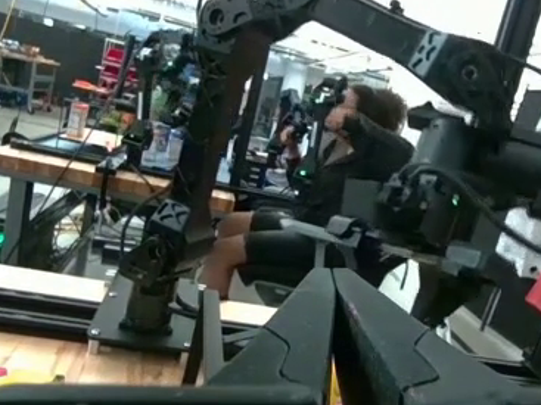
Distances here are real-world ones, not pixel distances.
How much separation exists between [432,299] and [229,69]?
1.034ft

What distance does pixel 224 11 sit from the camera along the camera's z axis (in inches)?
19.91

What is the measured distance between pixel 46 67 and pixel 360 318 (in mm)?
5495

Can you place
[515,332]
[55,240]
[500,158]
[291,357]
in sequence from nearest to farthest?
1. [291,357]
2. [500,158]
3. [55,240]
4. [515,332]

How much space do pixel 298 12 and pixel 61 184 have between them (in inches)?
48.46

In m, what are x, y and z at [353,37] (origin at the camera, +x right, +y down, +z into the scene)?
(0.081, -0.161, 0.464)

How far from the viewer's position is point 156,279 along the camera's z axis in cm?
56.5

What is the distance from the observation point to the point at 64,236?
2.406 metres

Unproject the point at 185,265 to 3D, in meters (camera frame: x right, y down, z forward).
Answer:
(-0.100, 0.075, 0.570)

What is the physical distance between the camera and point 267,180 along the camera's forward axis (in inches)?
88.66

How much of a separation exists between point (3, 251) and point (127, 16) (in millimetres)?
3838

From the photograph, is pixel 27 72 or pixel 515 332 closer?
pixel 515 332

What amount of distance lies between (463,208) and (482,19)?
4680 mm

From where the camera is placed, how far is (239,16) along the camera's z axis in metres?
0.503

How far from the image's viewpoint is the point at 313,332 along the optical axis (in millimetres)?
73

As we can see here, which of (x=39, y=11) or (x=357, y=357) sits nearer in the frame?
(x=357, y=357)

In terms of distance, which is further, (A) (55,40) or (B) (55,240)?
(A) (55,40)

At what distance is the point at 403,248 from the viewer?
0.416 m

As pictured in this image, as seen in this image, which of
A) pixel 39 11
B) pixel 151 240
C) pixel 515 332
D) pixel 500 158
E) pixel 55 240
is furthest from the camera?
pixel 39 11

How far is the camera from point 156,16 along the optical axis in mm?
4797

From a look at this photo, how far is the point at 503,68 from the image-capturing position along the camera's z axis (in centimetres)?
40.2

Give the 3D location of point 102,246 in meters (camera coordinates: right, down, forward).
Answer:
(-0.870, 0.231, 2.520)

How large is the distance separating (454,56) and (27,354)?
530 mm
